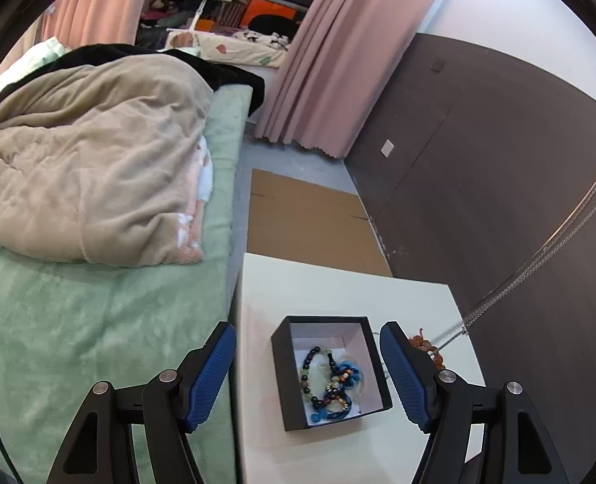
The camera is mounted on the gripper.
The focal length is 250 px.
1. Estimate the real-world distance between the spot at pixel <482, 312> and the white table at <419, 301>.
0.478 m.
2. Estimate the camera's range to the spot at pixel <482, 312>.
0.666 m.
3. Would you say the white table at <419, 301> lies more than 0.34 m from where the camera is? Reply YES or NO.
YES.
